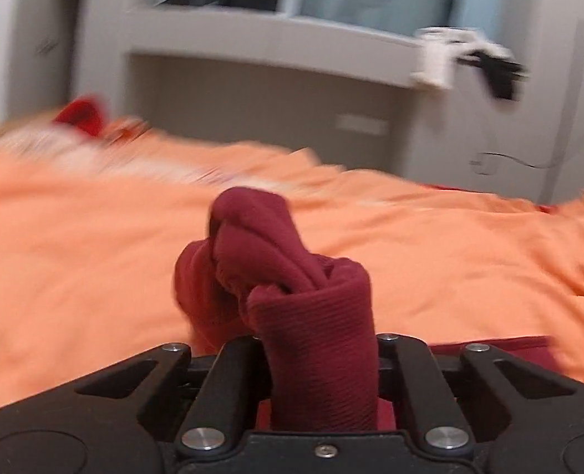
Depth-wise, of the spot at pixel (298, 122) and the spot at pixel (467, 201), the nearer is the spot at pixel (467, 201).
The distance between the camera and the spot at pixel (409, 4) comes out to 2.26 m.
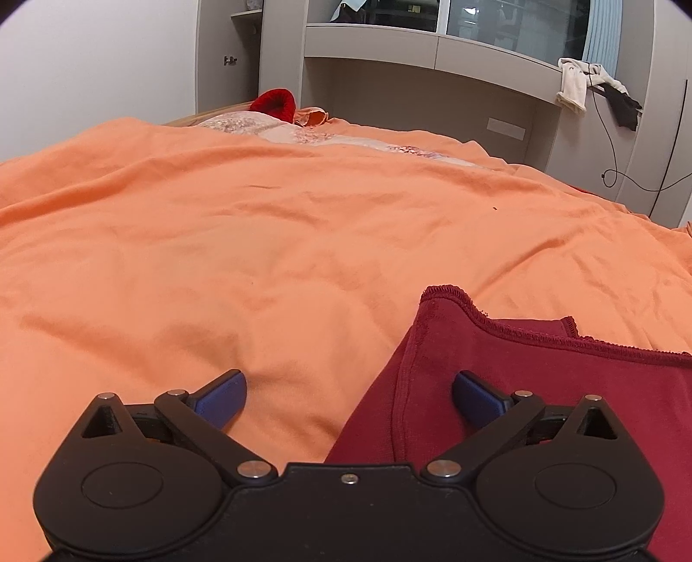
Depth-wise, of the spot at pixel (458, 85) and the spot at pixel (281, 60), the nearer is the spot at pixel (281, 60).
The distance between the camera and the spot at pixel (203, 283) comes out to 0.20 m.
